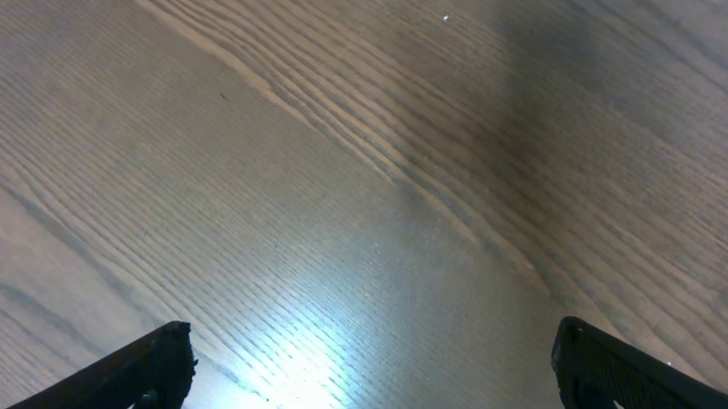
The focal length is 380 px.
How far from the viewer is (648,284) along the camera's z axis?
0.883 ft

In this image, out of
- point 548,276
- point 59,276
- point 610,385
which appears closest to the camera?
point 610,385

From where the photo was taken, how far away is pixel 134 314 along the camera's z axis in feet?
0.95

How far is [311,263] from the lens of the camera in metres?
0.28

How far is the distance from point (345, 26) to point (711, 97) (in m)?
0.28

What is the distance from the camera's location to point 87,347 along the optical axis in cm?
29.0

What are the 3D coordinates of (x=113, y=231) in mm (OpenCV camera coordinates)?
(-196, 21, 294)

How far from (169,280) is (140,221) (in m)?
0.05

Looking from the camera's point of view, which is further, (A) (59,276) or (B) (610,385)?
(A) (59,276)

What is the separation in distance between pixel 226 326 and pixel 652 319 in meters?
0.31

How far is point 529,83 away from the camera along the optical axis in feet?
0.93

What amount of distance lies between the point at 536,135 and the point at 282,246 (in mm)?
207

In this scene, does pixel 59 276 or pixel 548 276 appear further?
pixel 59 276

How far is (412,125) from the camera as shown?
0.29m

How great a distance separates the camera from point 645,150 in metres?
0.28

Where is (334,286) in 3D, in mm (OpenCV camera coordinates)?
(-22, 60, 281)

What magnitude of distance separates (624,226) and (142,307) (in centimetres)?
36.6

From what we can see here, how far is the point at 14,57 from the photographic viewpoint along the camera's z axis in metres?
0.31

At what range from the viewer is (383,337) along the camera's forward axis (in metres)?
0.28

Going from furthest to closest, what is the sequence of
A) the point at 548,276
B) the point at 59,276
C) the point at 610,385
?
the point at 59,276, the point at 548,276, the point at 610,385

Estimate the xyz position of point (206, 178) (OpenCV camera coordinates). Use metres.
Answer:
(-0.122, -0.020, 0.292)

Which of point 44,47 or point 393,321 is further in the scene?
point 44,47

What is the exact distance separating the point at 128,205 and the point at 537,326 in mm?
323
